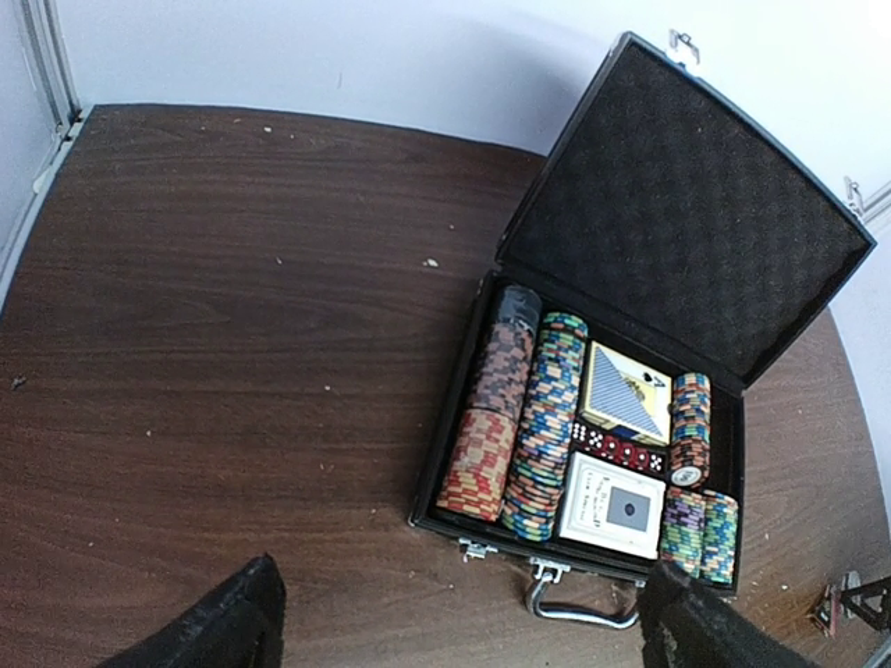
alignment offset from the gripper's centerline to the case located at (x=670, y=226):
right by 165 millimeters, then up by 36 millimeters
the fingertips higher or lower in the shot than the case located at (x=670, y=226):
lower
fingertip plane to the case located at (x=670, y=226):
286 millimeters
